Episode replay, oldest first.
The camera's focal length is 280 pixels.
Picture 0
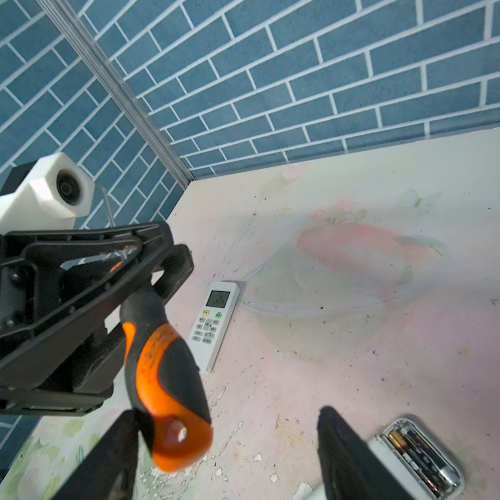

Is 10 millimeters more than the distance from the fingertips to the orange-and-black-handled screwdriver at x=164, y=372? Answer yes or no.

No.

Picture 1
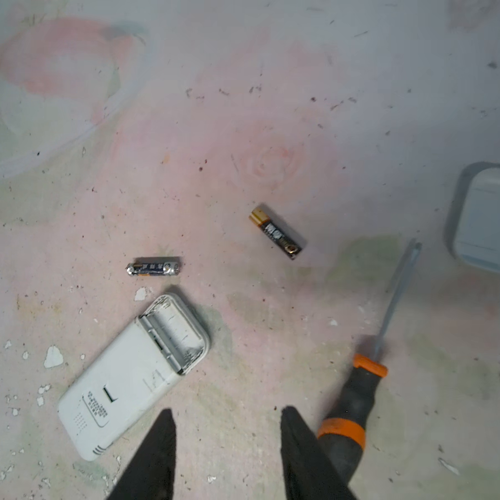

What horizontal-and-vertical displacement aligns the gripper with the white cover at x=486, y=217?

Right 162 millimeters / up 33 millimeters.

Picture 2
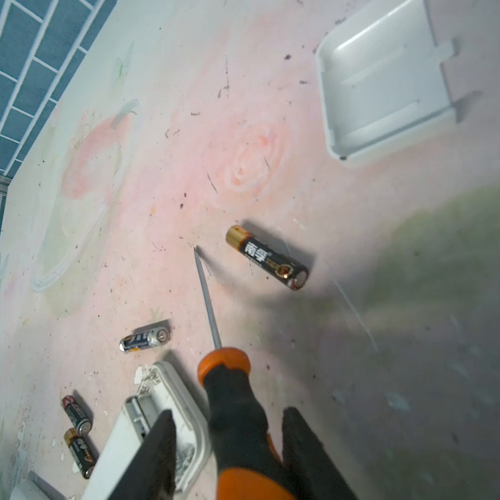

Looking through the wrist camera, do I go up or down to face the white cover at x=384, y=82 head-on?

Up.

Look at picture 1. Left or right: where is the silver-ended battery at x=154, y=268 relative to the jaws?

Left.

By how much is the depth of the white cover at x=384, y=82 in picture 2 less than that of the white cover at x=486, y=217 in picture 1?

64 millimeters.

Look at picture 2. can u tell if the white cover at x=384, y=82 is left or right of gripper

Right.

